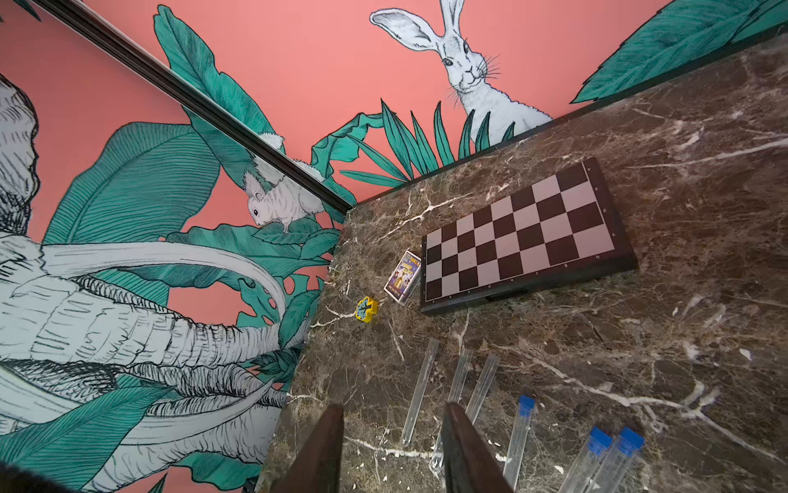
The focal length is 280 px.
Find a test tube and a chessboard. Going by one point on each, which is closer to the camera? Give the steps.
Test tube: pixel (431, 353), depth ≈ 43.5 cm
Chessboard: pixel (546, 238), depth ≈ 35.6 cm
Depths: 35.6 < 43.5
Answer: chessboard
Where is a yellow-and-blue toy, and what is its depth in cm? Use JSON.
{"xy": [367, 305], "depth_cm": 58.5}
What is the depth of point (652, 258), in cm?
29.6
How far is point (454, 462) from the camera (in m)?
0.075
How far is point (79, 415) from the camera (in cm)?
48.9
